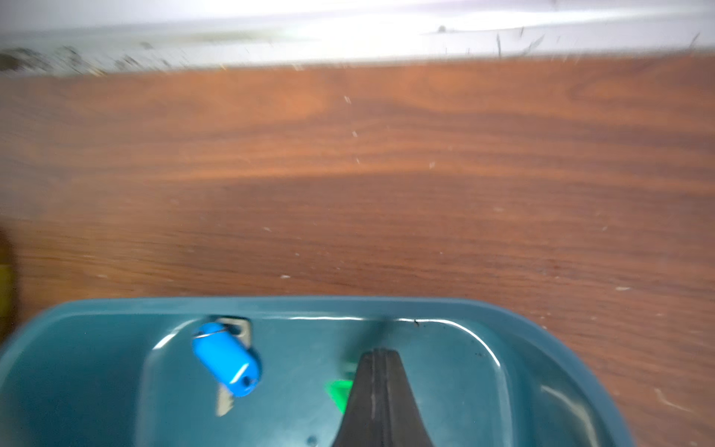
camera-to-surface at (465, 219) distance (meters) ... 0.156
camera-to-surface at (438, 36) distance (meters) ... 0.182
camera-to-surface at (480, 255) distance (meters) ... 0.150
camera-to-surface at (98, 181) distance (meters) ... 0.202
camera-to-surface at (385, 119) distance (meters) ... 0.176
